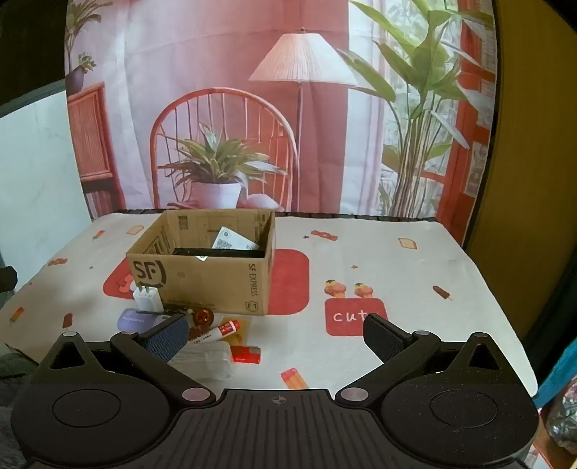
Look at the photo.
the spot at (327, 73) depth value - 0.50 meters
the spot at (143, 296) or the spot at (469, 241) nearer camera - The spot at (143, 296)
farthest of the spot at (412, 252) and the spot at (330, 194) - The spot at (330, 194)
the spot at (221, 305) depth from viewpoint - 0.38 meters
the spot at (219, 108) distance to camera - 0.58 meters
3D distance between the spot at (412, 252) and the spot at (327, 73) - 0.44 meters
